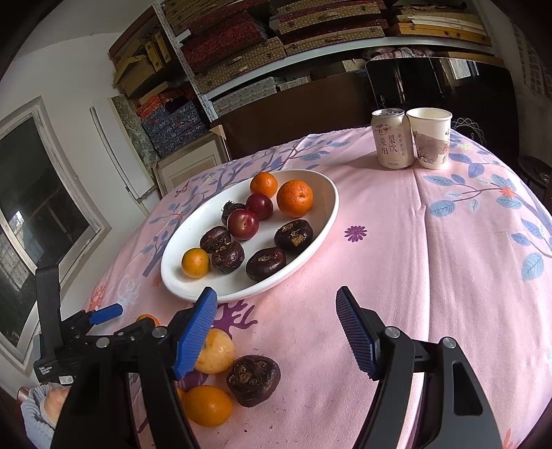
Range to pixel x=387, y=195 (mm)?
approximately 249 millimetres
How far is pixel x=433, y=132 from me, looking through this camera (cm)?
approximately 20.6 centimetres
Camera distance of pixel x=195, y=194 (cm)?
approximately 52.1 centimetres
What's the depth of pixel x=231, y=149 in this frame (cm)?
approximately 117.8 centimetres
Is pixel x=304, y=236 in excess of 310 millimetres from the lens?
no
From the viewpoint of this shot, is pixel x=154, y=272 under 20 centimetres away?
no
